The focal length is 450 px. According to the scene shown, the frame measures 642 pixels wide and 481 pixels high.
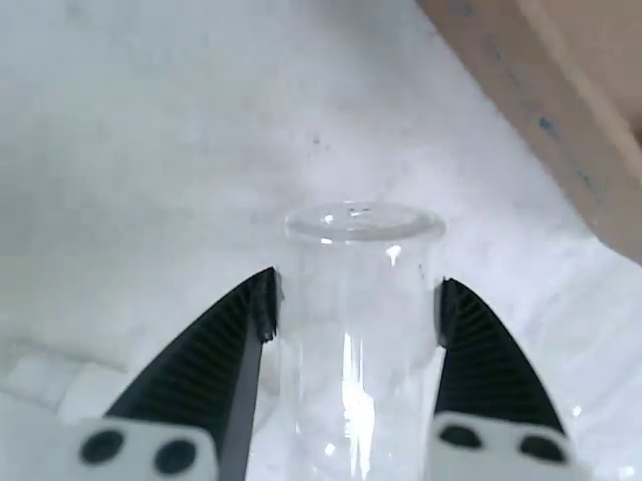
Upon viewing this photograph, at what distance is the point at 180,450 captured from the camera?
74mm

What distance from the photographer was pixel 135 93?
0.15 meters

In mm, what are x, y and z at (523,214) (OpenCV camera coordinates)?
(72, -10, 170)

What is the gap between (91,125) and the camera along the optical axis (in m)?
0.16

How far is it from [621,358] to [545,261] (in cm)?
5.5

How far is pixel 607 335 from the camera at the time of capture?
0.18 meters

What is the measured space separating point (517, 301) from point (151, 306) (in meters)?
0.14

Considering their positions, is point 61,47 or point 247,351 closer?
point 247,351

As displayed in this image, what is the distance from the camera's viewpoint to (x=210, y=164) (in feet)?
0.52

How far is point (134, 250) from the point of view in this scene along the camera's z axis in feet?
0.54

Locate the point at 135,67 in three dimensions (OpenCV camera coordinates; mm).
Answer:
(-66, -58, 153)

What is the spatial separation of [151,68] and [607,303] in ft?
0.62

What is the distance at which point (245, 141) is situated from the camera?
0.16m

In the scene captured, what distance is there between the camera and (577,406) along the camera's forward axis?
189 millimetres

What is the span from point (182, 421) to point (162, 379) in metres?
0.01

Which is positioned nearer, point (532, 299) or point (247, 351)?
point (247, 351)
